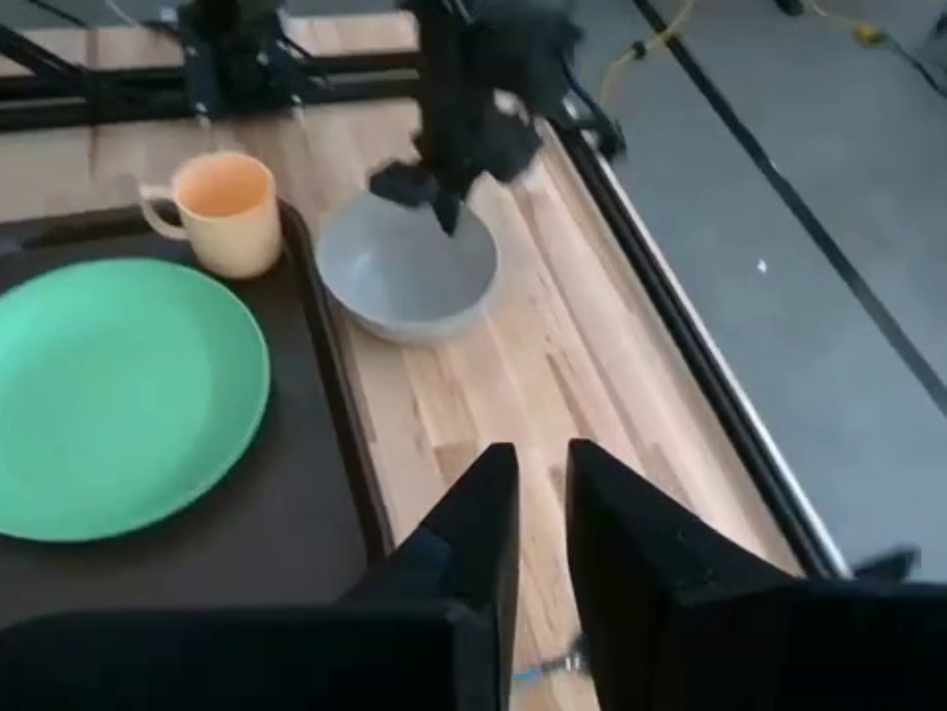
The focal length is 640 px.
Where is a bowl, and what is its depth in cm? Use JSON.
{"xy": [409, 275], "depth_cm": 64.8}
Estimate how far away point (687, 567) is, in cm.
6.3
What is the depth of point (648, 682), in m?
0.065
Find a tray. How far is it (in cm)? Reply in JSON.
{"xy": [277, 540], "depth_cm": 50.2}
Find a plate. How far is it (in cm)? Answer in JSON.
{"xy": [97, 386], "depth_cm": 54.1}
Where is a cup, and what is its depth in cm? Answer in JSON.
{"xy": [219, 190], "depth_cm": 60.2}
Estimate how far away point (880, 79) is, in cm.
270.0
